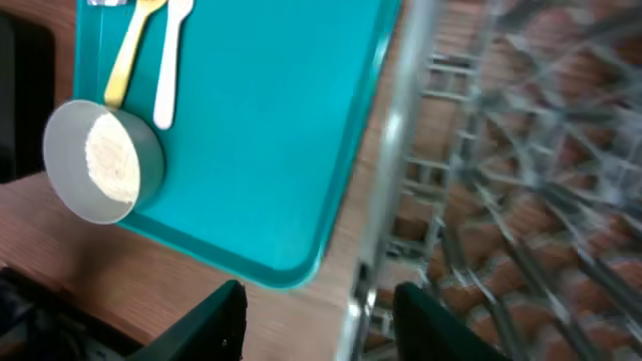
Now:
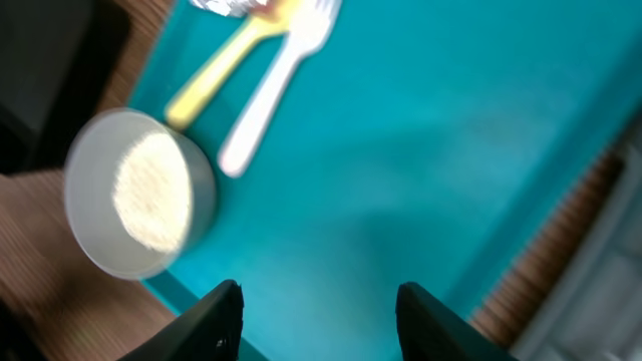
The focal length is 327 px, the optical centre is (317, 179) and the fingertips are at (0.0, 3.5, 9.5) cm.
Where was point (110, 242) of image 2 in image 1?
[96, 205]
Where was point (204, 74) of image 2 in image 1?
[119, 57]
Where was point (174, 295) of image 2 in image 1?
[156, 230]
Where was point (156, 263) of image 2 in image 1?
[131, 208]
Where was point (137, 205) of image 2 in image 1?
[107, 173]
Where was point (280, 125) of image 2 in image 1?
[187, 78]
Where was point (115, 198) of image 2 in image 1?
[90, 174]
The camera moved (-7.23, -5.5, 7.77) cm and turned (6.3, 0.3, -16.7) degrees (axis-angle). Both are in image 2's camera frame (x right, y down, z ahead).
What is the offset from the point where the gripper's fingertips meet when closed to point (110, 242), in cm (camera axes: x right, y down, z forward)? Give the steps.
In image 1: (96, 205)
Lens distortion: small
Corrected for the turn = (96, 205) rotated by (-6.3, -0.3, 16.7) degrees = (89, 175)
Shift in y = 175 - 242 = -67 px
Pixels from centre = 175 - 179 = -4 px
Depth = (focal length · move down - pixels from centre · move ahead) / shift = (327 · (-5.5) - (-4) · 7.77) / (-67) = (-1798.5 - (-31.08)) / (-67) = -1767.42 / (-67) = 26.4 cm
Right of the camera ≈ -16.9 cm
Down from the camera ≈ 5.2 cm
Offset = (right, down, depth) - fingertips = (-16.9, 5.2, 26.4) - (0.0, 3.5, 9.5) = (-16.9, 1.7, 16.9) cm
Between the fingers? no
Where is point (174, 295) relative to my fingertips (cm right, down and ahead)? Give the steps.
In image 1: (156, 230)
Lens distortion: small
Corrected for the turn = (156, 230) rotated by (-6.3, -0.3, 16.7) degrees = (138, 217)
Shift in y = 217 - 295 = -78 px
Pixels from centre = 217 - 179 = 38 px
Depth = (focal length · move down - pixels from centre · move ahead) / shift = (327 · (-5.5) - 38 · 7.77) / (-78) = (-1798.5 - 295.26) / (-78) = -2093.76 / (-78) = 26.8 cm
Right of the camera ≈ -12.0 cm
Down from the camera ≈ 9.7 cm
Offset = (right, down, depth) - fingertips = (-12.0, 9.7, 26.8) - (0.0, 3.5, 9.5) = (-12.0, 6.2, 17.3) cm
Between the fingers? no
